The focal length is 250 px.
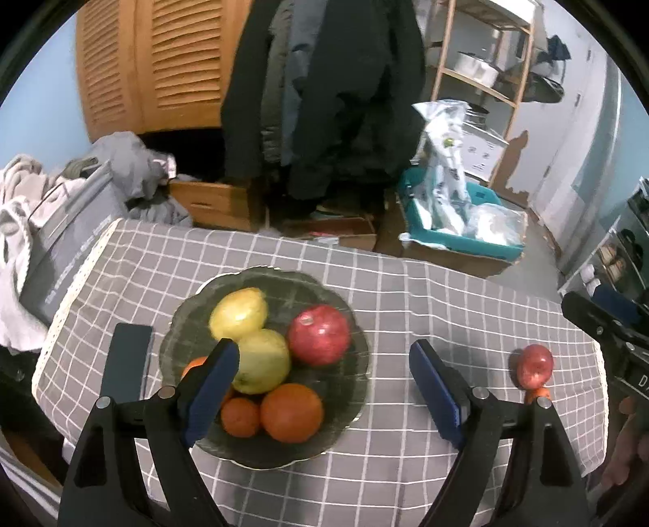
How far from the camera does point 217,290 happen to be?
302 mm

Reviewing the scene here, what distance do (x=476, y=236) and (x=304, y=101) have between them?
508 millimetres

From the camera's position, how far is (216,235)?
1.244 ft

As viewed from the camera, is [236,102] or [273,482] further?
[236,102]

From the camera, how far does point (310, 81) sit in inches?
14.84

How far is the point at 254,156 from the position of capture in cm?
53.7

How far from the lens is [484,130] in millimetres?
637

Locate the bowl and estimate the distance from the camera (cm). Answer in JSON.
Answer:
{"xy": [349, 389], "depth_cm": 25.1}

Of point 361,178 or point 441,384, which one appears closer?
point 441,384

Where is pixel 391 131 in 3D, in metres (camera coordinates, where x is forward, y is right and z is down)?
(0.497, 0.159, -0.332)

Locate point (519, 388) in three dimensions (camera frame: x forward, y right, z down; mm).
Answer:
(283, 326, 192)

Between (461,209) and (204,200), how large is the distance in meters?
0.801

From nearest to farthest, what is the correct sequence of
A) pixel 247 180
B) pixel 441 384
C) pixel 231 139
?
pixel 441 384 → pixel 231 139 → pixel 247 180

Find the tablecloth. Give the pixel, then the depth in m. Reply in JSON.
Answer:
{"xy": [426, 292], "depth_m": 0.353}

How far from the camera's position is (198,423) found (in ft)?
0.211

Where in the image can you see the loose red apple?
[534, 365]

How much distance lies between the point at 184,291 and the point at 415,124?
0.582 metres

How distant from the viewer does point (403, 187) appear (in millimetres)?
592

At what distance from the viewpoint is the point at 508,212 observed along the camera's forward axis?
49.5 cm

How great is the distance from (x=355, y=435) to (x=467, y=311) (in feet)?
0.860
